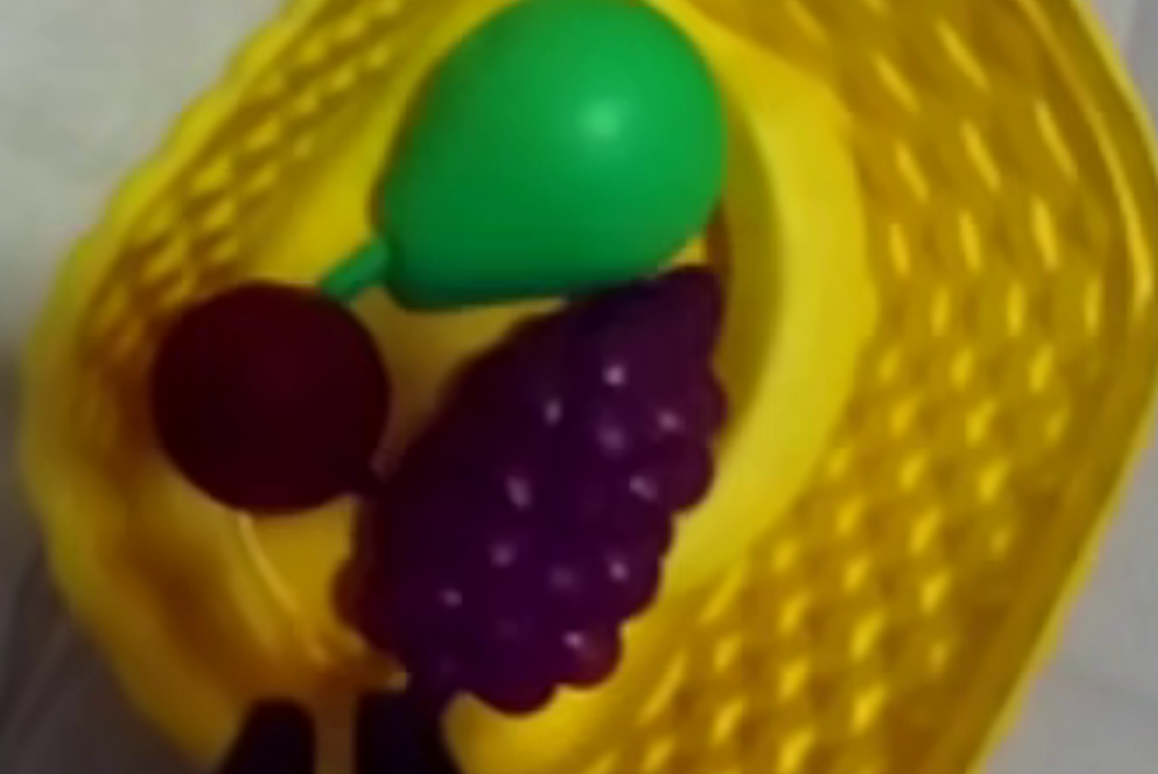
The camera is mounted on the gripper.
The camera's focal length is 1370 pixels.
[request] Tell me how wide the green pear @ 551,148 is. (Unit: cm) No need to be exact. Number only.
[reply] 7
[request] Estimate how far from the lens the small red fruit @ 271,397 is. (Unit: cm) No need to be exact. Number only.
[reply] 26
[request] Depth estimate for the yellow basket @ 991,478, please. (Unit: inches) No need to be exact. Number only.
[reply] 11
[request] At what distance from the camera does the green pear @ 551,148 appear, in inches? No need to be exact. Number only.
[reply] 10
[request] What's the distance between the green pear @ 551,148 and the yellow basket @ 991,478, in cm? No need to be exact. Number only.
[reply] 12
